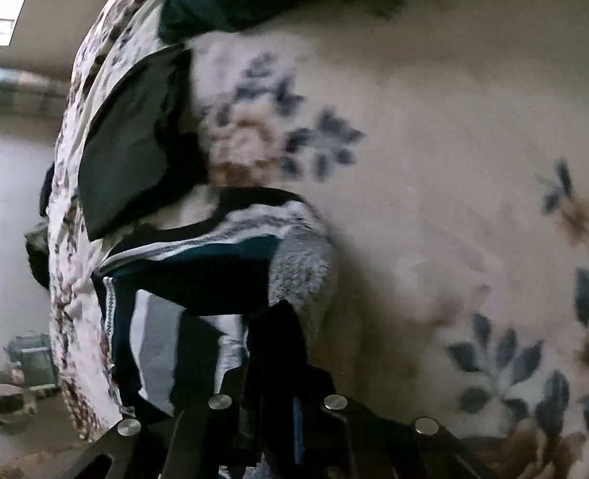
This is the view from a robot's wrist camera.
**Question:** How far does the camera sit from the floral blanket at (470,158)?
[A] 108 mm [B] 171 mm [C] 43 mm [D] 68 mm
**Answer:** B

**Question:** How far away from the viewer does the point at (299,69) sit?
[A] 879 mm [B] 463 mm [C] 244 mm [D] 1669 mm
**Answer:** C

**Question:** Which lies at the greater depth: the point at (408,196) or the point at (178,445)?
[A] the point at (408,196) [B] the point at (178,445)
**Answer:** A

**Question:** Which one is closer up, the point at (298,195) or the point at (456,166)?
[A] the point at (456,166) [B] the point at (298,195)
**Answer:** A

